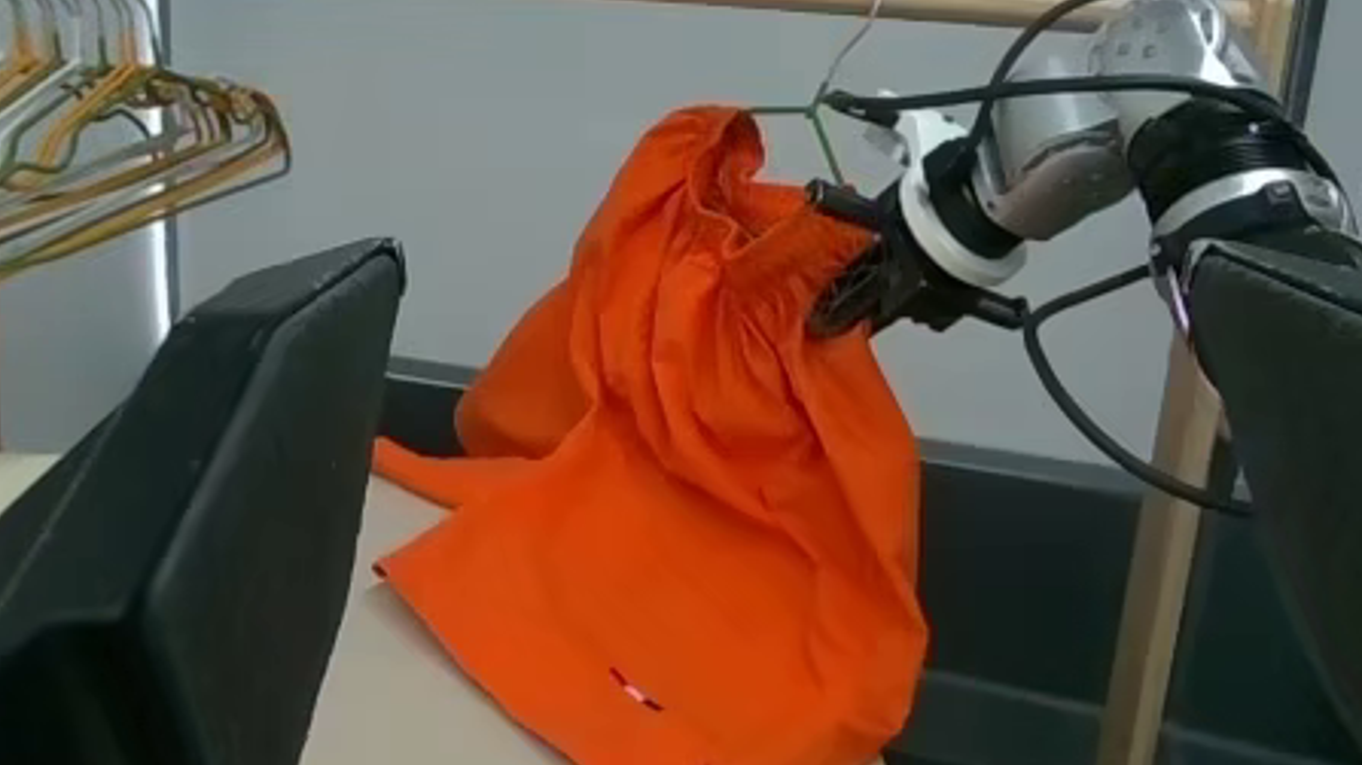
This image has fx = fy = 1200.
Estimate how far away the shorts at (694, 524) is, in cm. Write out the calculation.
True span ≈ 24.3 cm
Edges: (522, 727), (858, 332)
Span in pixels = √((858 - 522)² + (727 - 332)²) = 519 px
Distance from the camera = focal length × true span / span in pixels = 1200 × 24.3 / 519 = 56.2 cm
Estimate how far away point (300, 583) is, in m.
0.078
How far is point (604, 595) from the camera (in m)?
0.600
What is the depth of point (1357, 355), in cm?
8.0
